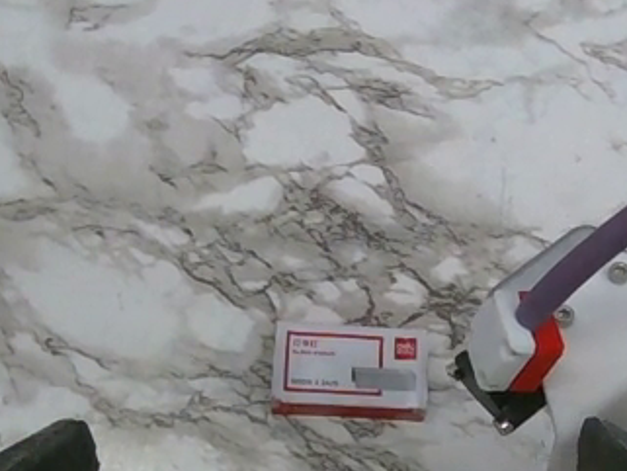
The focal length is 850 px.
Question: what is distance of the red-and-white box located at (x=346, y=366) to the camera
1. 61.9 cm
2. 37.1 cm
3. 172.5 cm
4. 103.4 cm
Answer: 2

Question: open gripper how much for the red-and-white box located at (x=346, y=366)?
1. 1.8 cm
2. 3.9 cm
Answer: 2

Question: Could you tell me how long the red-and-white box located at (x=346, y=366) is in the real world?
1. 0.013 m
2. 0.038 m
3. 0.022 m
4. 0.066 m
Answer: 4

